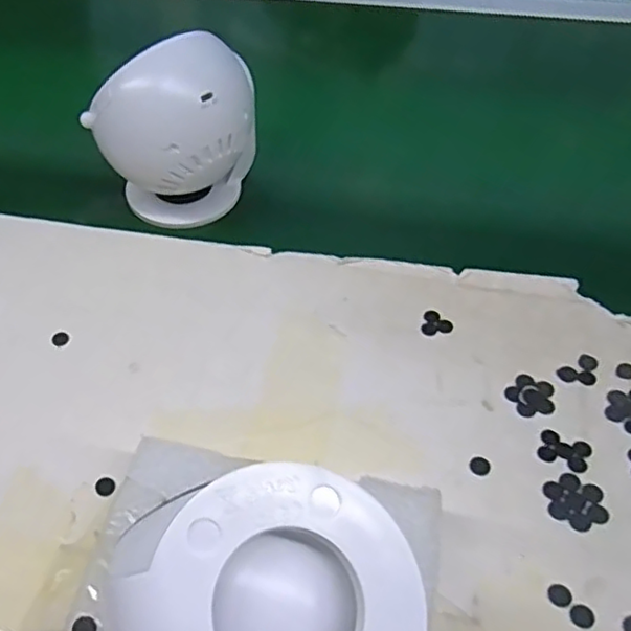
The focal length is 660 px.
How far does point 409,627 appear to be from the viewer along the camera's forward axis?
20.4cm

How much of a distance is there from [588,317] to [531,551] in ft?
0.517

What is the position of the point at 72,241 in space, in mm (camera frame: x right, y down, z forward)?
(-170, -52, 442)

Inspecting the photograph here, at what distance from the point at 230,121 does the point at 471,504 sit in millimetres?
267

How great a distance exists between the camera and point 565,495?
13.87 inches

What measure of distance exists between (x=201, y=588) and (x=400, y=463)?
0.605 ft

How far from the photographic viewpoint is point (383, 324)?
0.417 meters

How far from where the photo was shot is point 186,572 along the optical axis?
190 mm

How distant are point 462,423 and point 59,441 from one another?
226 millimetres

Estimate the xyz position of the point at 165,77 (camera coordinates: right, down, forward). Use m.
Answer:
(-0.093, -0.145, 0.397)

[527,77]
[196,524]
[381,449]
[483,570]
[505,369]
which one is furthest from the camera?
[527,77]

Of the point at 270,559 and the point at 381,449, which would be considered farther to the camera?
the point at 381,449

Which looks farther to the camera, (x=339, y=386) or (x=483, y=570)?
(x=339, y=386)

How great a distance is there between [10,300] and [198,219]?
14.6 centimetres

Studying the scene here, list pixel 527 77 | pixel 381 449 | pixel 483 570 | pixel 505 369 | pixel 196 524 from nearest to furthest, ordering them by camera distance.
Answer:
pixel 196 524 < pixel 483 570 < pixel 381 449 < pixel 505 369 < pixel 527 77

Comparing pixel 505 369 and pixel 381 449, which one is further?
pixel 505 369

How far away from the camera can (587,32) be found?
1.203m

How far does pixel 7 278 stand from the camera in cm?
41.8

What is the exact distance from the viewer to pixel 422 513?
1.000ft

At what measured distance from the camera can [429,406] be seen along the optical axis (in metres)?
0.383

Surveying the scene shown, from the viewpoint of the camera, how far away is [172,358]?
1.289 ft

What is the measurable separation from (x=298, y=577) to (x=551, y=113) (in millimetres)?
1240

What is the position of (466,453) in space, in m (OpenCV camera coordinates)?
(0.079, 0.075, 0.364)
